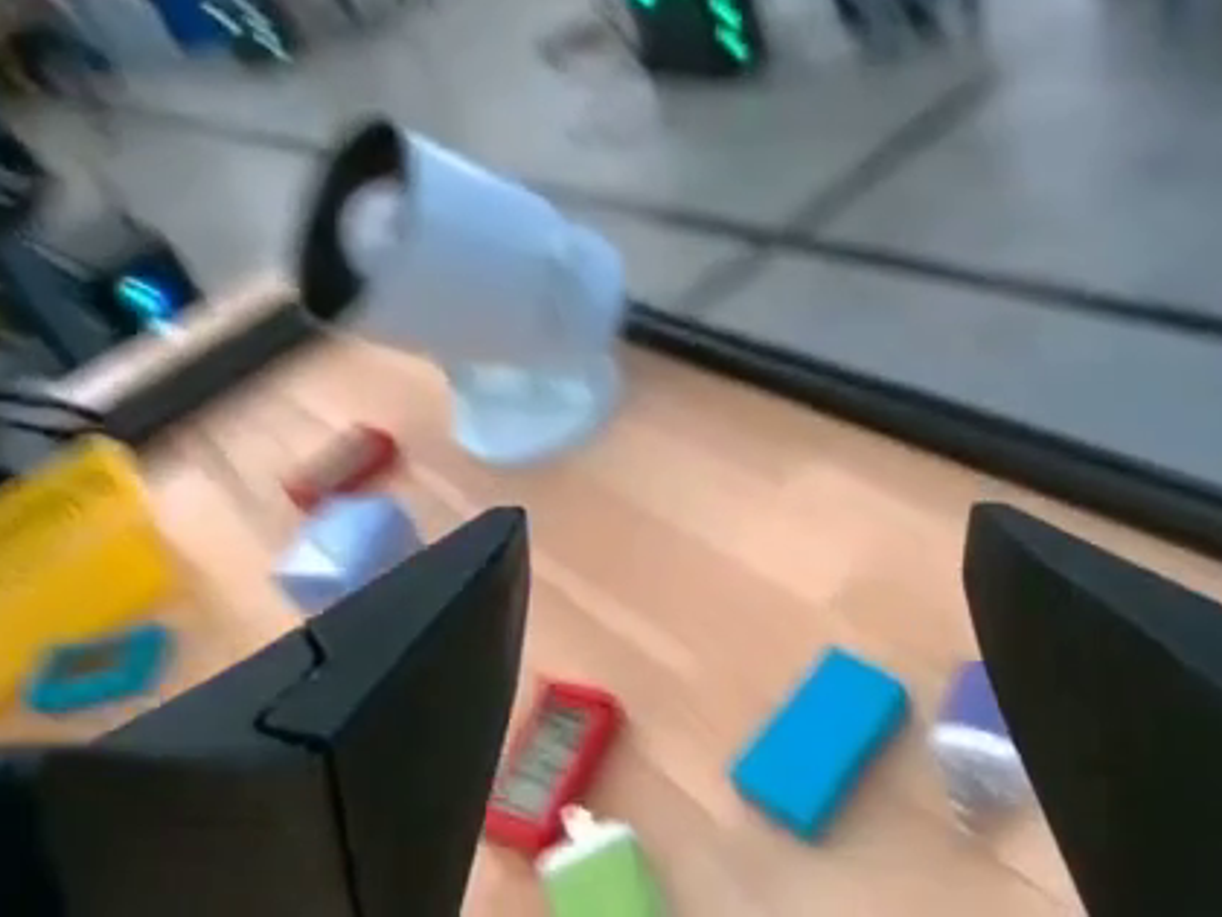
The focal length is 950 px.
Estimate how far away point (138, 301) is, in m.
2.369
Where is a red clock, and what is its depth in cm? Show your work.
Position in the image: (565, 737)
Endpoints: (507, 845), (590, 688)
Span in pixels = sqrt((590 - 507)^2 + (845 - 688)^2) = 178 px
Actual span ≈ 6.2 cm
Distance from the camera = focal length * actual span / span in pixels = 950 * 6.2 / 178 = 33.1 cm
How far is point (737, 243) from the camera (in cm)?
256.1
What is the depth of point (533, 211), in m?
0.469
